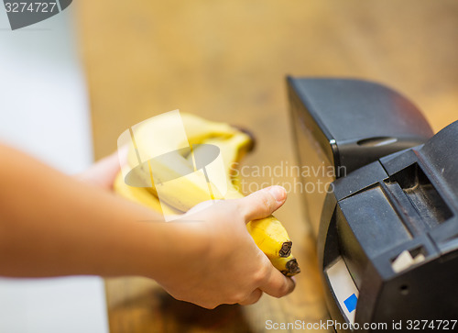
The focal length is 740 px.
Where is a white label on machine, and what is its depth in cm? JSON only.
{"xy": [343, 288], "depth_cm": 55.3}
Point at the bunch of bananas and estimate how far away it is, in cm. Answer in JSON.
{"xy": [194, 179], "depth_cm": 59.1}
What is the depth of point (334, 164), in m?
0.582
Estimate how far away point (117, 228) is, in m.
0.454
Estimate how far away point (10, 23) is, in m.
0.583
